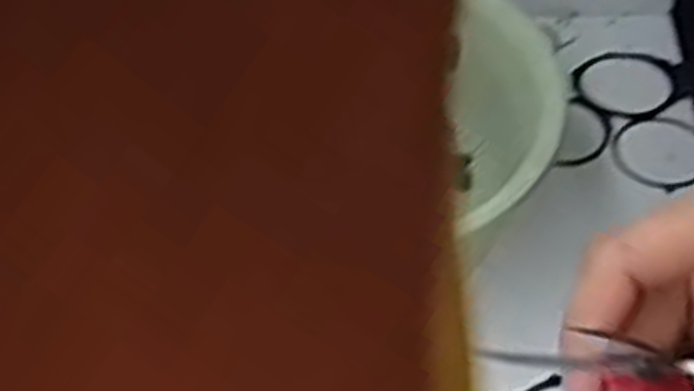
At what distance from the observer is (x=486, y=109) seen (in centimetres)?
49.2

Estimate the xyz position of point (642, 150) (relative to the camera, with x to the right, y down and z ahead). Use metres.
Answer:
(0.135, -0.022, 0.513)

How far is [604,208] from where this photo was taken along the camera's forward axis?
1.592ft

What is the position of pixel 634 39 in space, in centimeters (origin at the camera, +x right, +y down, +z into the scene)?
(14.6, -8.1, 56.2)

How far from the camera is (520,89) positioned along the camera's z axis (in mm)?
489

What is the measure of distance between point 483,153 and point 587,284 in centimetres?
21.2

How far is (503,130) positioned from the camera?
0.498 metres

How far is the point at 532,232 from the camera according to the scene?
483 mm

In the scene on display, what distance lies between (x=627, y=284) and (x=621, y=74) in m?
0.278

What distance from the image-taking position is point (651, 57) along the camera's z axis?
55.4 centimetres

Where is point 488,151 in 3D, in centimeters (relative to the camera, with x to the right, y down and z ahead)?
(6.5, -2.1, 50.2)

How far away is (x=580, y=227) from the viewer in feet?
1.592

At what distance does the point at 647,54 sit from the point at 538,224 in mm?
128

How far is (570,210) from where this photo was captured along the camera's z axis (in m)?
0.485

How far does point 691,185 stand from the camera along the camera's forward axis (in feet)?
1.643
